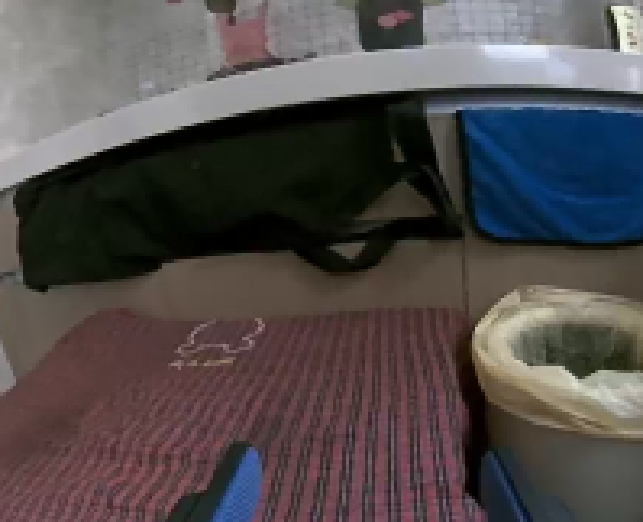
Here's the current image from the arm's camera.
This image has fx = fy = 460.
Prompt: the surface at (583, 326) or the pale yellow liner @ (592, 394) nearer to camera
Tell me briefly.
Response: Should be the pale yellow liner @ (592, 394).

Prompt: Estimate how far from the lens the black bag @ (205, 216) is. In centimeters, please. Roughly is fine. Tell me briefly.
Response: 60cm or so.

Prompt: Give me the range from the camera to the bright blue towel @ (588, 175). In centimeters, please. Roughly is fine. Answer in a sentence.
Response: The depth is 48cm.

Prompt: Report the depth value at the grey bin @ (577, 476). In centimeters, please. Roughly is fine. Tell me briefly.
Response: Approximately 35cm.

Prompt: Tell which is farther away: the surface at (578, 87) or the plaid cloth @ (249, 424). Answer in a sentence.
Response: The farther one is the surface at (578, 87).

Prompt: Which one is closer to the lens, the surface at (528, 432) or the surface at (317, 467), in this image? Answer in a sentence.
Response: The surface at (317, 467) is closest.

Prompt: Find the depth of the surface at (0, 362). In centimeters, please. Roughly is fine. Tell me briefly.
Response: Estimated at 81cm.

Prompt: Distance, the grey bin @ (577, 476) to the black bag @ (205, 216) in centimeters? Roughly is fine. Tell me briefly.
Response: About 54cm.

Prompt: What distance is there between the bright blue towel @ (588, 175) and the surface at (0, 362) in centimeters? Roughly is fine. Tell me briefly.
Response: Close to 112cm.

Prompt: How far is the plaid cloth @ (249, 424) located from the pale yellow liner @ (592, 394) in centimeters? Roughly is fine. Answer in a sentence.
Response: They're about 30cm apart.

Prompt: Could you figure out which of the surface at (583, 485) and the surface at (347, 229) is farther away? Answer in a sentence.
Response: That would be the surface at (347, 229).

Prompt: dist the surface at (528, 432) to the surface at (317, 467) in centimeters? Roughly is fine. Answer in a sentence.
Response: The distance is about 20cm.

